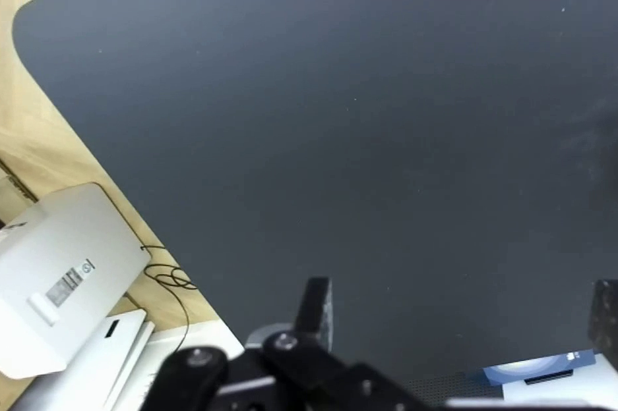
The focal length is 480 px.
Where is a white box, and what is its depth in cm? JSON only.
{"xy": [41, 282], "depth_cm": 138.5}
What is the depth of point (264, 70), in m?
0.539
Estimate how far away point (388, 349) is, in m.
0.785
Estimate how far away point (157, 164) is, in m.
0.630
